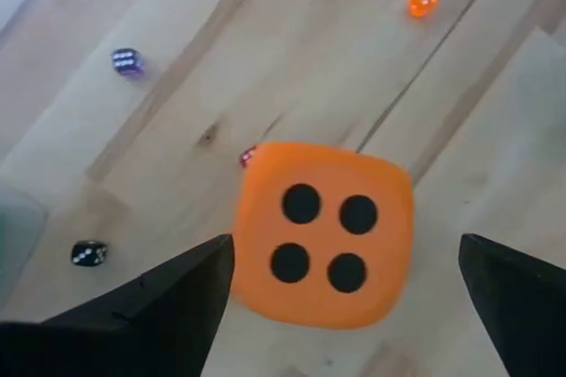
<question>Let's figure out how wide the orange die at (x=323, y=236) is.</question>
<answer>0.077 m, roughly.</answer>
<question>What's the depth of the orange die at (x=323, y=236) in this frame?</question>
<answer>The depth is 0.149 m.</answer>
